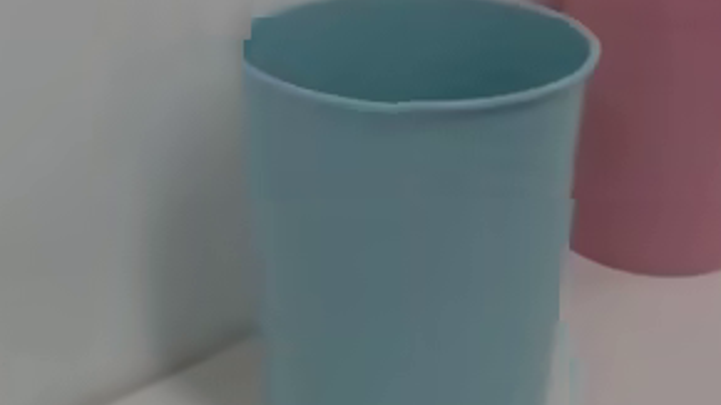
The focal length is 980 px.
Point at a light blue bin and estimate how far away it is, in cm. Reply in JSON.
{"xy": [413, 202], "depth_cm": 39.8}
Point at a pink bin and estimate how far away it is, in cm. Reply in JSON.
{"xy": [694, 36], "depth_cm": 59.9}
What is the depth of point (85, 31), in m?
0.487
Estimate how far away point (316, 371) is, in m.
0.460
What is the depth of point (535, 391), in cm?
49.6
